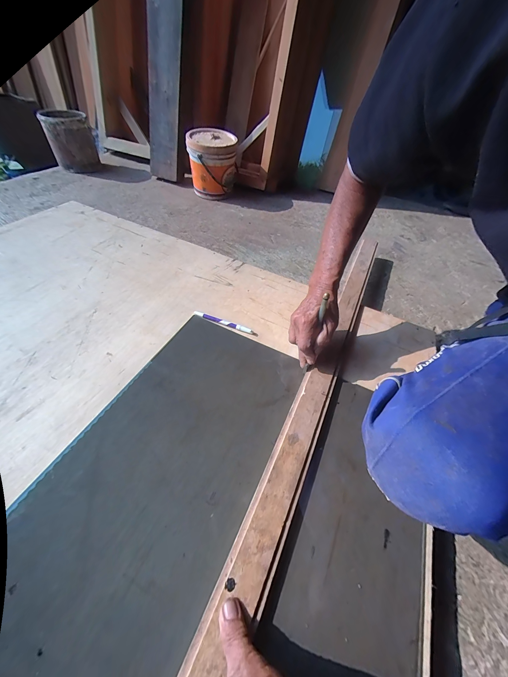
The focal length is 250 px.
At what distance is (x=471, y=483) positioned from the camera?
177 millimetres

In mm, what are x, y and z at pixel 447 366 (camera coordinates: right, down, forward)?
(205, 30, 259)

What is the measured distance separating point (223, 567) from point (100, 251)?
753 millimetres

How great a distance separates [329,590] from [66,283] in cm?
75.9

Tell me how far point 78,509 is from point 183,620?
0.18 meters

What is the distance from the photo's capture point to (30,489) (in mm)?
336

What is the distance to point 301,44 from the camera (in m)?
0.91

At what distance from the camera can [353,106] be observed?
105.3 cm

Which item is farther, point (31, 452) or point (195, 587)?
point (31, 452)

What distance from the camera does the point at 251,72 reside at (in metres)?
1.10

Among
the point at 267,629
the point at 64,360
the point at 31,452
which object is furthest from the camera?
the point at 64,360

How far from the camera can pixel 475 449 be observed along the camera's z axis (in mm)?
184

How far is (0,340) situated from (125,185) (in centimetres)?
89.3

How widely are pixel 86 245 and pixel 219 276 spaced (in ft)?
1.29

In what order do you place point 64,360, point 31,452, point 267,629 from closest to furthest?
point 267,629, point 31,452, point 64,360

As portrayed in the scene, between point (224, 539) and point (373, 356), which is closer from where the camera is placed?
point (224, 539)

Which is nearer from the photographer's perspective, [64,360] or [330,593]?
[330,593]

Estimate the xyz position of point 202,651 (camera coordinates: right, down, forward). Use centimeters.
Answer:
(-5.3, 31.9, 25.0)

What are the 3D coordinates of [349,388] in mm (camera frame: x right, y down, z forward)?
(184, 96, 475)

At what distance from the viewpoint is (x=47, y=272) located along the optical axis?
0.61 m

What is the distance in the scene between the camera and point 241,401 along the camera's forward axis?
441 mm

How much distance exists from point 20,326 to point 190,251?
426 mm

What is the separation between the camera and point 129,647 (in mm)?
257
